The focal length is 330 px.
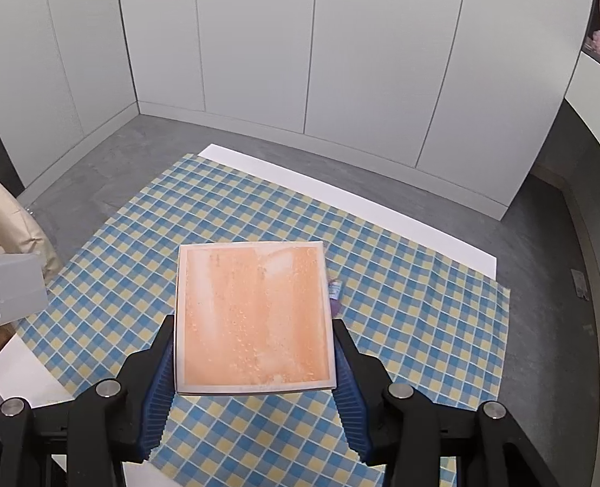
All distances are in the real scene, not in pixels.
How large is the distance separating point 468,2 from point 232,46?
2.887 feet

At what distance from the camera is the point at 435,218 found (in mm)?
1206

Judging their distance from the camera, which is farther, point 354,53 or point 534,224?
point 534,224

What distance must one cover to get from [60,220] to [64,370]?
38.69 inches

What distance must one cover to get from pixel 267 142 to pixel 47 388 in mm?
1285

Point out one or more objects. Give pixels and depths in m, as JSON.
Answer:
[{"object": "flat orange box", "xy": [253, 321], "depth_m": 0.100}, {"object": "cloth", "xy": [411, 310], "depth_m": 0.405}]

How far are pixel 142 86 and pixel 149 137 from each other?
0.987 ft

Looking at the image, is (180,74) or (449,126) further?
(180,74)

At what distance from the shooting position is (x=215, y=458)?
269 mm

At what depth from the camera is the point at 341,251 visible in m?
0.455

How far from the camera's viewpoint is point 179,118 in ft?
4.790

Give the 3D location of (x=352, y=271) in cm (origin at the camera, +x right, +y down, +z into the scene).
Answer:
(7.0, 3.7, 43.5)

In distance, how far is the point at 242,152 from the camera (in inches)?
52.71

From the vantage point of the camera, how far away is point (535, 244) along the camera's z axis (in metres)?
1.190

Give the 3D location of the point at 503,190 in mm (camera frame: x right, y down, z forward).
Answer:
(821, -202, 1141)

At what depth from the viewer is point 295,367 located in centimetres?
9.6

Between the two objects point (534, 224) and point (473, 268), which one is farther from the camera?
point (534, 224)

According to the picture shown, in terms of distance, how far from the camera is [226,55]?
1.143 metres
